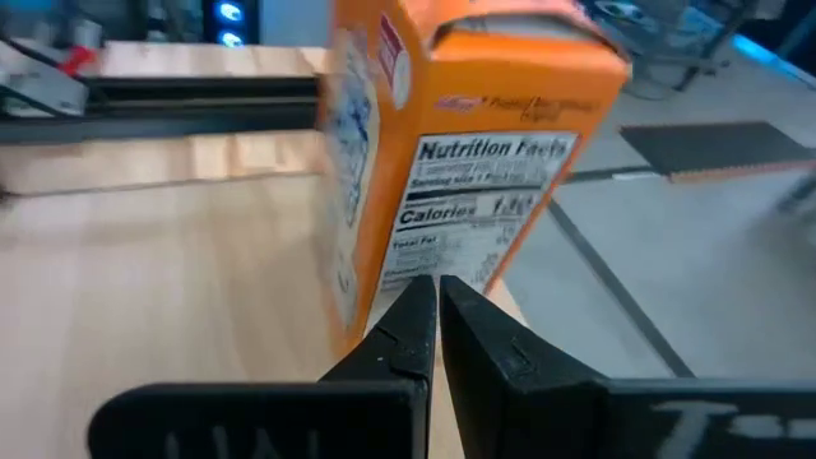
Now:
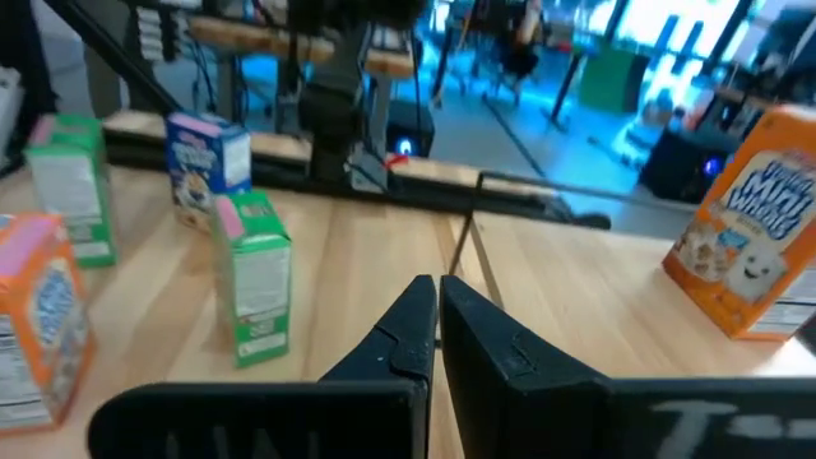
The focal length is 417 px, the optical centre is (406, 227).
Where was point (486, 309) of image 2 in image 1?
on the gripper
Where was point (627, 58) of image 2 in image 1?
out of view
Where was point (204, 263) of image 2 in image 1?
out of view
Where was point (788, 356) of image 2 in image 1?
hidden
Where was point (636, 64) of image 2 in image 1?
out of view
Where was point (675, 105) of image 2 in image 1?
out of view
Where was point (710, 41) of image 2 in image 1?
out of view
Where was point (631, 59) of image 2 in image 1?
out of view
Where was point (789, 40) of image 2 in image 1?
out of view
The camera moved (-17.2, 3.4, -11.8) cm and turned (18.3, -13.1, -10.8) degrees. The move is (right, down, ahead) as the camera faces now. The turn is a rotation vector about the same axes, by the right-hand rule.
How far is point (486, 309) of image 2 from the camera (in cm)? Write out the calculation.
In image 1: it moves with the camera, so can't triangulate
Depth: about 8.4 cm
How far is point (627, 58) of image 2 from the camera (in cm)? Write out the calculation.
In image 1: out of view, so can't triangulate
Depth: about 390.9 cm
